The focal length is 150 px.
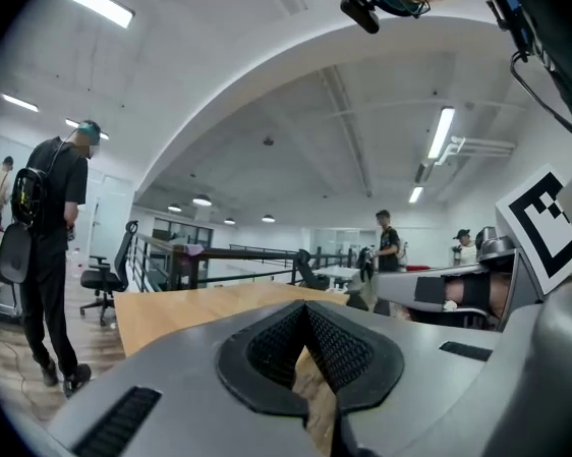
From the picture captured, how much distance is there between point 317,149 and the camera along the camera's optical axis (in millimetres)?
3251

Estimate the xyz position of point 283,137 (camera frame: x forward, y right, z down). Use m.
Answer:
(3.012, -0.082, -1.955)

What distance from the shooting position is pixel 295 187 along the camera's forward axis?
5.256m

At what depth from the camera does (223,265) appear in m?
7.093

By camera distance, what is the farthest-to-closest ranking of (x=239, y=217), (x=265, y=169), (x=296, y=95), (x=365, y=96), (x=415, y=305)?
(x=239, y=217) > (x=265, y=169) > (x=296, y=95) > (x=365, y=96) > (x=415, y=305)

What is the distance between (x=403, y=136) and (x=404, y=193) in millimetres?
2901

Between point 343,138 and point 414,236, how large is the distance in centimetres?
421.7

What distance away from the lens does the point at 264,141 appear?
8.091 ft

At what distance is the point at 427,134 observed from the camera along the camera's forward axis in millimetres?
1919

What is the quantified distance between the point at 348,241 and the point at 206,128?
5259 millimetres

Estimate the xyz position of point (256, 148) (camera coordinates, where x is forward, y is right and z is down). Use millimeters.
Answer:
(3407, -720, -1923)

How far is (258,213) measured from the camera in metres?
6.237

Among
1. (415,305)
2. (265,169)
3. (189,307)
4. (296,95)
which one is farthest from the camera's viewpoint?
(265,169)

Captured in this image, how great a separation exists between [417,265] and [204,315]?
236.45 inches

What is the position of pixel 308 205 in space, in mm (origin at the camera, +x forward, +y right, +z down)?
(5709, 865, -893)

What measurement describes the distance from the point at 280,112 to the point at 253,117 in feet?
1.740

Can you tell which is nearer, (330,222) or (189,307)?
(189,307)

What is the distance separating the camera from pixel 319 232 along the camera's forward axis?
5648mm

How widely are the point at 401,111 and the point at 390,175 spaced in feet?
7.338

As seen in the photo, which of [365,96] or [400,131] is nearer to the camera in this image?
[365,96]

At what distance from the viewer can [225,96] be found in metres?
0.930

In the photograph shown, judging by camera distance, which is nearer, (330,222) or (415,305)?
(415,305)

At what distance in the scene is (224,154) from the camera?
11.995 ft
